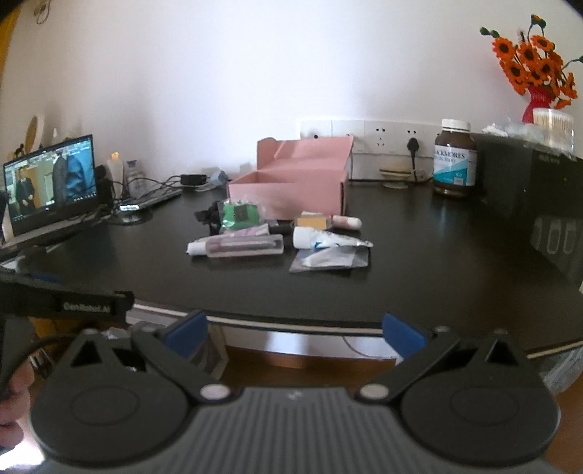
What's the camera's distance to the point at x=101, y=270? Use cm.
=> 28.9 cm
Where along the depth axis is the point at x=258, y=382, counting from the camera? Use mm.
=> 919 mm
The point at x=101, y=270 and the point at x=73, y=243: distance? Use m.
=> 0.202 m
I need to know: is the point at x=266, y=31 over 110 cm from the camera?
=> no
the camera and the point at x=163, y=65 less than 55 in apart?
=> yes
